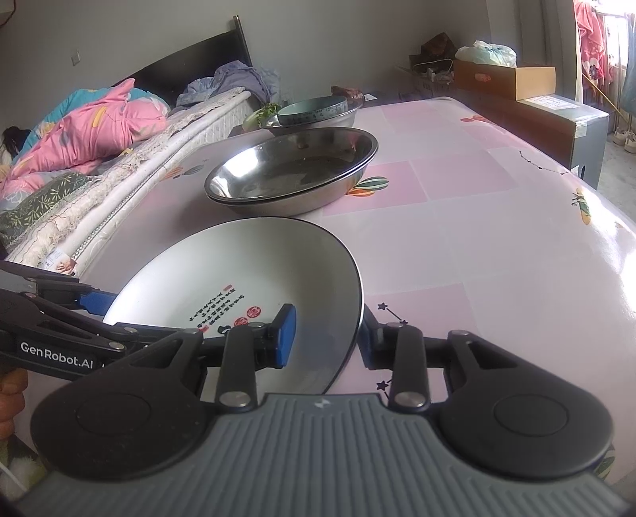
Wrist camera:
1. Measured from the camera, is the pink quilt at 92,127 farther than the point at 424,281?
yes
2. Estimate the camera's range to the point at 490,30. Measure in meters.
I'd say 1.021 m.
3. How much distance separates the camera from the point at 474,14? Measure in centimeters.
106.2 cm from the camera.
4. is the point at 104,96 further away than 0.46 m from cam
yes
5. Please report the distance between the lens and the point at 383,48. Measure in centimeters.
The depth is 161.3 cm.
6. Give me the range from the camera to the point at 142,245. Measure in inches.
Close to 12.5 in.
